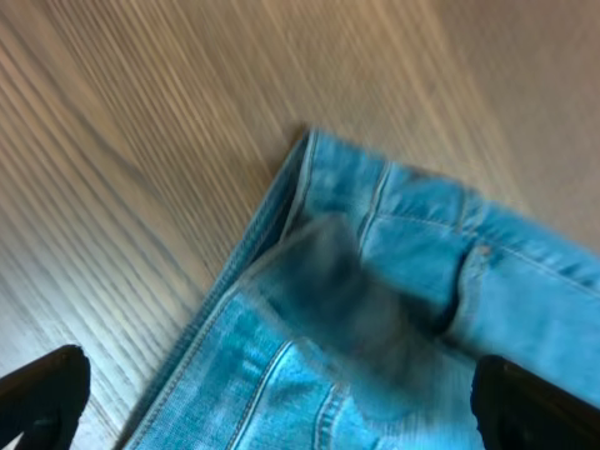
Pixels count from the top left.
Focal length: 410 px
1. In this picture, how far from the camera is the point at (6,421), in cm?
about 7 centimeters
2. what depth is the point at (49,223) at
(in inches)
about 7 inches
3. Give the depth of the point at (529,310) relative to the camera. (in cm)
about 22 centimeters
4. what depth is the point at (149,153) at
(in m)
about 0.19 meters
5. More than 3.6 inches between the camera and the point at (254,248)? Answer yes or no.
yes
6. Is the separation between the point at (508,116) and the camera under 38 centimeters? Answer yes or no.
yes
